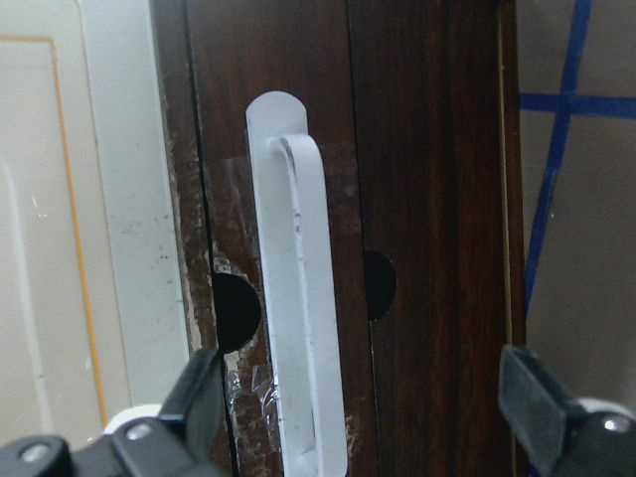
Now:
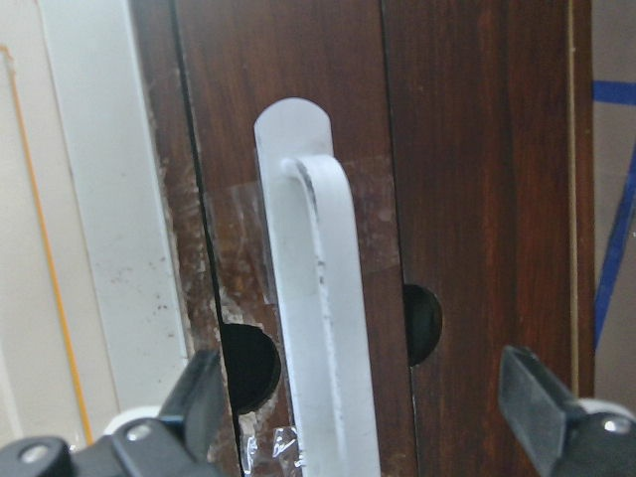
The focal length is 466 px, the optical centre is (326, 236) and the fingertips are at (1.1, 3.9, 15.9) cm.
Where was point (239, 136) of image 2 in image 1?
[234, 119]
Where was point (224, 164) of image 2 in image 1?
[220, 140]
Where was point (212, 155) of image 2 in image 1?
[211, 132]
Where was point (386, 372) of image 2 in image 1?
[349, 323]
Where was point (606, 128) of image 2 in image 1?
[529, 131]
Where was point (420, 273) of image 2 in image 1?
[378, 242]
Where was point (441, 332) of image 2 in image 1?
[395, 293]
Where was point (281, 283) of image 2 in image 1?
[264, 241]
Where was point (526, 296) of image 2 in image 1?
[466, 267]
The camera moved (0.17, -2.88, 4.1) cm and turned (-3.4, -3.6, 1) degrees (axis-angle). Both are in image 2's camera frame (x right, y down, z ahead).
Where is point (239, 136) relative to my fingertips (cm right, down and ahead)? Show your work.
Same point in image 1: (234, 119)
Lens distortion: small
Without the rotation = (234, 119) rotated by (3.4, 3.6, -1) degrees = (261, 92)
Disparity in y = 92 − 136 = -44 px
Pixels from centre = 92 − 236 = -144 px
Depth = (focal length × move down − pixels from centre × move ahead) / disparity = (466 × (-2.88) − (-144) × 4.1) / (-44) = (-1342.08 − (-590.4)) / (-44) = -751.68 / (-44) = 17.1 cm
Right of the camera = (x − centre x) × depth / focal length = (239 − 326) × 17.1 / 466 = -3.2 cm
Down from the camera = (y − centre y) × depth / focal length = (136 − 236) × 17.1 / 466 = -3.7 cm
From the fingertips = (right, down, depth) − fingertips = (-3.2, -3.7, 17.1) − (1.1, 3.9, 15.9) = (-4.3, -7.6, 1.2) cm
Would the fingertips close on that exact spot? no
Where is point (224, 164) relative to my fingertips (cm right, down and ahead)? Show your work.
Same point in image 1: (220, 140)
Lens distortion: small
Without the rotation = (220, 140) rotated by (3.4, 3.6, -1) degrees = (247, 114)
Disparity in y = 114 − 164 = -50 px
Pixels from centre = 114 − 236 = -122 px
Depth = (focal length × move down − pixels from centre × move ahead) / disparity = (466 × (-2.88) − (-122) × 4.1) / (-50) = (-1342.08 − (-500.2)) / (-50) = -841.88 / (-50) = 16.8 cm
Right of the camera = (x − centre x) × depth / focal length = (224 − 326) × 16.8 / 466 = -3.7 cm
Down from the camera = (y − centre y) × depth / focal length = (164 − 236) × 16.8 / 466 = -2.6 cm
From the fingertips = (right, down, depth) − fingertips = (-3.7, -2.6, 16.8) − (1.1, 3.9, 15.9) = (-4.8, -6.5, 0.9) cm
Would the fingertips close on that exact spot? no
